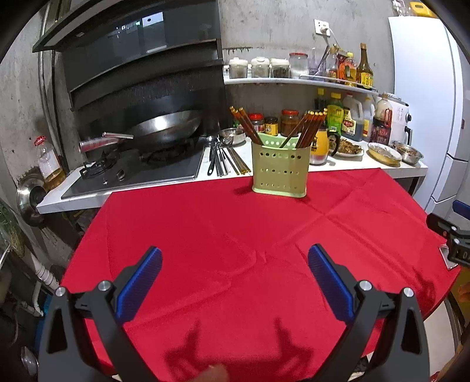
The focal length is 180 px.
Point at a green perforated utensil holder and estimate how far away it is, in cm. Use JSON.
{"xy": [279, 170], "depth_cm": 41.2}
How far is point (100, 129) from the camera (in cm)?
77.1
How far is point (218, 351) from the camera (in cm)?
17.7
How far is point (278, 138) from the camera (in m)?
0.446
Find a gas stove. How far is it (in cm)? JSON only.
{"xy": [128, 169], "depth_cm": 66.0}
